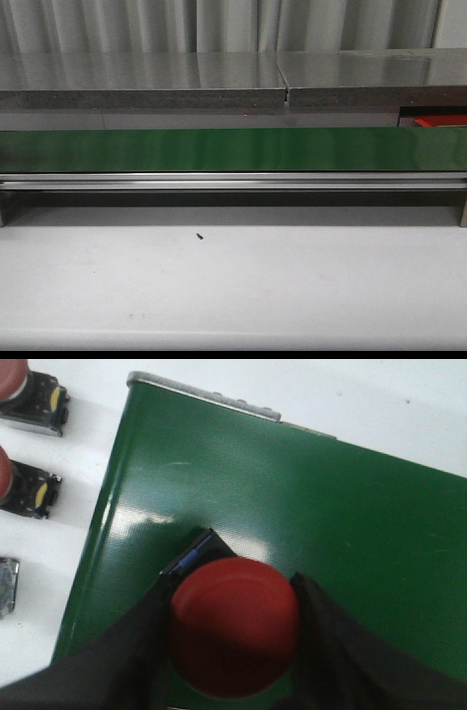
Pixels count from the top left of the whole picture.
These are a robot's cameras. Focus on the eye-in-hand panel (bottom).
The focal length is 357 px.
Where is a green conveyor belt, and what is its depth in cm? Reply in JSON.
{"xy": [328, 513], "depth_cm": 18.8}
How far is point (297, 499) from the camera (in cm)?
18.6
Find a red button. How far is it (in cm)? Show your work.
Position in the image: (233, 629)
Endpoints: (170, 625), (297, 630)
Size in the image = √((297 − 170)² + (630 − 625)²) = 127 px
Actual size ≈ 3.8 cm
Depth = focal length × actual size ÷ size in the image = 357 × 3.8 ÷ 127 = 10.7 cm
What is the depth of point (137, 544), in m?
0.174
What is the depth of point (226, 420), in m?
0.183
